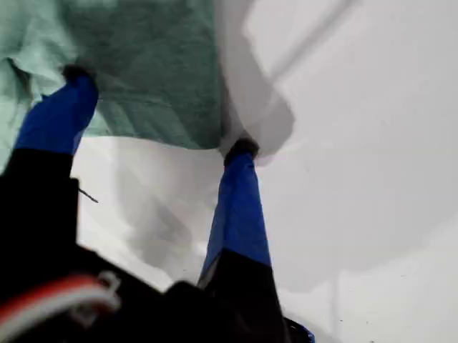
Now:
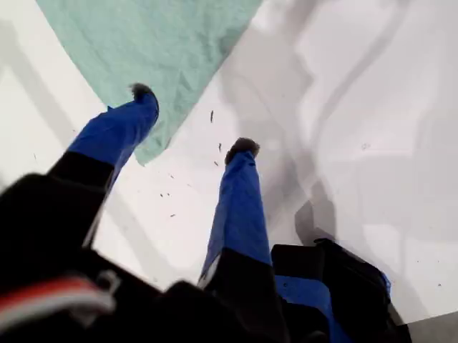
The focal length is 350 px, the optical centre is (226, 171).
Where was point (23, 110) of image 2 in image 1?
out of view
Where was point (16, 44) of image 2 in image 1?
out of view
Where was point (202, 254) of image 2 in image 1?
hidden
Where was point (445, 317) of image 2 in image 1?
out of view
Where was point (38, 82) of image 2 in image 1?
out of view
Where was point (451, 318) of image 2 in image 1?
out of view
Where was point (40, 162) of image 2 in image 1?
out of view
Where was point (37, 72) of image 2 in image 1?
out of view
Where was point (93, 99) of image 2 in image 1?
out of view
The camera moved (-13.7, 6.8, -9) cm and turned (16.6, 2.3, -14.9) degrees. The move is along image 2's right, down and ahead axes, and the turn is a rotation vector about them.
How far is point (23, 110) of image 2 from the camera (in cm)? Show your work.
In image 1: out of view, so can't triangulate
Depth by eye ≈ 38.4 cm
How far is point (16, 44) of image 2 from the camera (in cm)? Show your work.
In image 1: out of view, so can't triangulate
Depth by eye ≈ 35.8 cm
